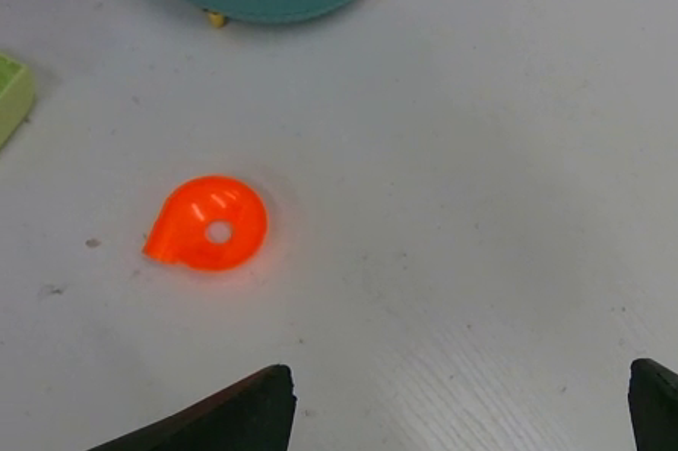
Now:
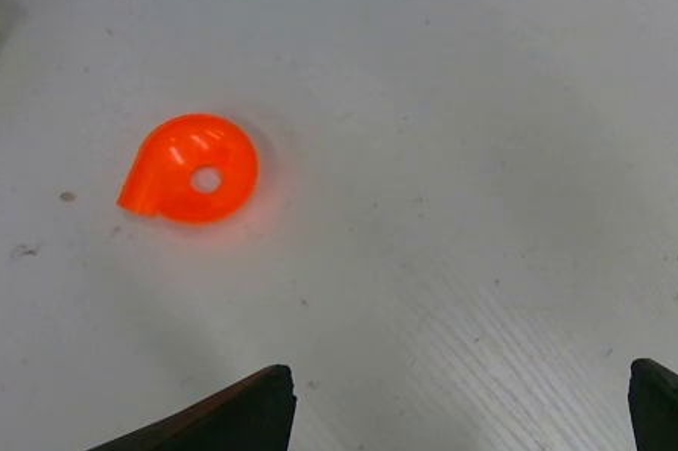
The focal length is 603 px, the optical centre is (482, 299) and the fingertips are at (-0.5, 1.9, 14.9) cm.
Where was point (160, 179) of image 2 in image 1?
[180, 231]
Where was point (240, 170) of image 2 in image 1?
[251, 225]
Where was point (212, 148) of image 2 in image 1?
[227, 206]
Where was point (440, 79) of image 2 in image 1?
[423, 151]
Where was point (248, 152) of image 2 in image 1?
[258, 210]
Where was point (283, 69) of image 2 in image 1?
[289, 137]
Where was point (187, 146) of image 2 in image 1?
[206, 203]
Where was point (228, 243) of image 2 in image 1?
[236, 288]
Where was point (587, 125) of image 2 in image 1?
[547, 193]
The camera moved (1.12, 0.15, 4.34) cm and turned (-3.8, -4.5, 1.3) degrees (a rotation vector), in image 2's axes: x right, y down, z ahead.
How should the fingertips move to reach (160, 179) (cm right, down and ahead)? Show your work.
In image 1: (180, 231)
Lens distortion: small
With the camera's turn undone = (180, 231) rotated by (3.8, 4.5, -1.3) degrees = (233, 199)
Shift in x = 233 − 160 = 73 px
Pixels from centre = 233 − 482 = -249 px
Depth = (focal length × move right − pixels from centre × move ahead) / shift = (603 × 1.12 − (-249) × 4.34) / 73 = (675.36 − (-1080.66)) / 73 = 1756.02 / 73 = 24.1 cm
Right of the camera = (x − centre x) × depth / focal length = (160 − 482) × 24.1 / 603 = -12.9 cm
Down from the camera = (y − centre y) × depth / focal length = (179 − 299) × 24.1 / 603 = -4.8 cm
From the fingertips = (right, down, depth) − fingertips = (-12.9, -4.8, 24.1) − (-0.5, 1.9, 14.9) = (-12.4, -6.7, 9.2) cm
Would the fingertips close on that exact spot? no
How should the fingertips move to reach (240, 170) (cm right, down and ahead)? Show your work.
In image 1: (251, 225)
Lens distortion: small
With the camera's turn undone = (251, 225) rotated by (3.8, 4.5, -1.3) degrees = (300, 191)
Shift in x = 300 − 240 = 60 px
Pixels from centre = 300 − 482 = -182 px
Depth = (focal length × move right − pixels from centre × move ahead) / shift = (603 × 1.12 − (-182) × 4.34) / 60 = (675.36 − (-789.88)) / 60 = 1465.24 / 60 = 24.4 cm
Right of the camera = (x − centre x) × depth / focal length = (240 − 482) × 24.4 / 603 = -9.8 cm
Down from the camera = (y − centre y) × depth / focal length = (170 − 299) × 24.4 / 603 = -5.2 cm
From the fingertips = (right, down, depth) − fingertips = (-9.8, -5.2, 24.4) − (-0.5, 1.9, 14.9) = (-9.3, -7.1, 9.5) cm
Would the fingertips close on that exact spot? no
